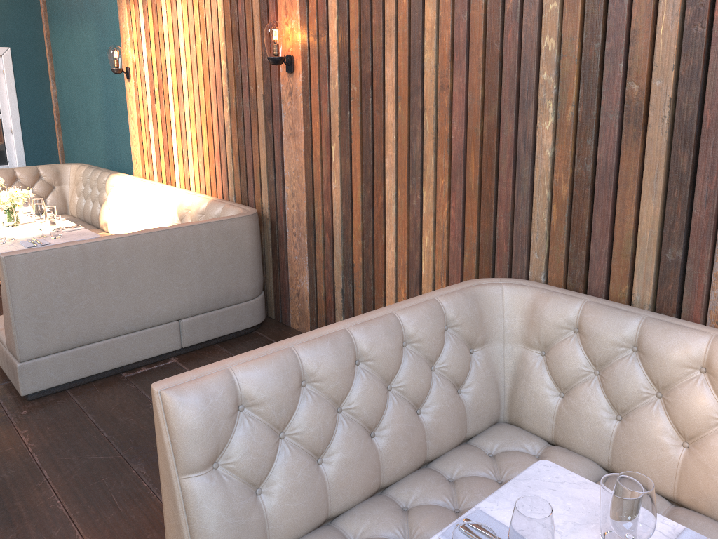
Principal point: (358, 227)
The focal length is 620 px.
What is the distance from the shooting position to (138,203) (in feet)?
18.6

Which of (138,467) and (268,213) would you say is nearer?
(138,467)

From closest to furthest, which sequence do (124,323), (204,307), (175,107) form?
(124,323), (204,307), (175,107)

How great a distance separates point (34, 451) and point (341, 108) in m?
2.41

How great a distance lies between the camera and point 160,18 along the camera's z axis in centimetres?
529

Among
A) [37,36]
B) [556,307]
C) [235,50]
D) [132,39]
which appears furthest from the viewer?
[37,36]

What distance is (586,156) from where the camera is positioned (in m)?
2.55

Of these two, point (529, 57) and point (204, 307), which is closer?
point (529, 57)

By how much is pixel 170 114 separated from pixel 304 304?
7.47 feet

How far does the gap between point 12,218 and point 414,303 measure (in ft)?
10.6

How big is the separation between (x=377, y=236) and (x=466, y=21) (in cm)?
130

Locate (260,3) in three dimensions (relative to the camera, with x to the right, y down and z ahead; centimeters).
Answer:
(-66, -150, 414)

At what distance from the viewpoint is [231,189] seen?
190 inches

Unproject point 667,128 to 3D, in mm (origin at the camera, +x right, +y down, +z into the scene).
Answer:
(1138, -366, 2286)

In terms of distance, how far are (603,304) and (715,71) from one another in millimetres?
933

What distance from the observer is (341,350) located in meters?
2.16

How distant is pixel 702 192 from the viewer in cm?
223

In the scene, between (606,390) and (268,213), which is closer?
(606,390)

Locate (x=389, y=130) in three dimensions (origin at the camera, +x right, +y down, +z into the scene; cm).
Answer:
(17, -53, 340)

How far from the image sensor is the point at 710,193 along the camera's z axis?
2.21 metres

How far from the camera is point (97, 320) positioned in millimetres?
3645

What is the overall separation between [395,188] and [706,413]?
1867 mm

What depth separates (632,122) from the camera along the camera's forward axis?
238 cm
